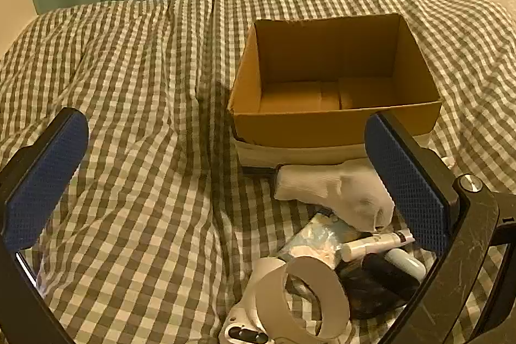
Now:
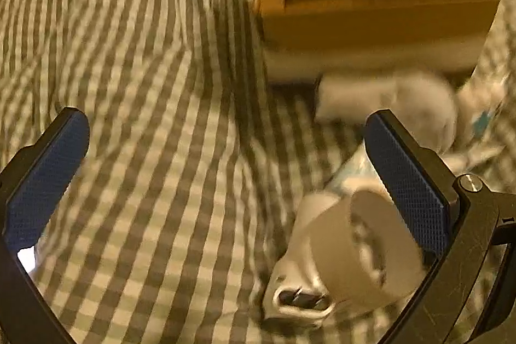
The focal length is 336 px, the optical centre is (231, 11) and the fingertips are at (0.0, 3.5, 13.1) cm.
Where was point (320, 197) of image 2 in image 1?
[269, 261]
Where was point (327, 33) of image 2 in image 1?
[287, 133]
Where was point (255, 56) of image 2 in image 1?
[230, 142]
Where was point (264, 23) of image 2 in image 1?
[236, 120]
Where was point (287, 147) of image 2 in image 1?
[251, 219]
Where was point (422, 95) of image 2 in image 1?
[363, 184]
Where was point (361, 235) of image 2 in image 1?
[303, 293]
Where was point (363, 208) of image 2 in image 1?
[304, 272]
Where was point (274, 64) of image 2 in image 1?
[244, 153]
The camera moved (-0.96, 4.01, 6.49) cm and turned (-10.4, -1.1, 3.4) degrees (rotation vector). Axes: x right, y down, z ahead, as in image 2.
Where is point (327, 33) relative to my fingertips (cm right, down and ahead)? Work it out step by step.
Same point in image 1: (287, 133)
Lens distortion: too large to triangulate
Depth ≈ 25.0 cm
Right of the camera ≈ 7.4 cm
Down from the camera ≈ 1.7 cm
From the fingertips = (right, down, depth) - fingertips = (7.4, 1.7, 25.0) - (0.0, 3.5, 13.1) = (7.4, -1.8, 11.9) cm
Between the fingers? no
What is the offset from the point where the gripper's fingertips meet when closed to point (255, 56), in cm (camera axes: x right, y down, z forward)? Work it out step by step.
Same point in image 1: (230, 142)
Lens distortion: too large to triangulate
Depth ≈ 33.6 cm
Right of the camera = (x - centre x) * depth / focal length = (255 - 231) * 33.6 / 336 = 2.4 cm
Down from the camera = (y - centre y) * depth / focal length = (56 - 11) * 33.6 / 336 = 4.5 cm
From the fingertips = (right, down, depth) - fingertips = (2.4, 4.5, 33.6) - (0.0, 3.5, 13.1) = (2.4, 1.0, 20.5) cm
Between the fingers? no
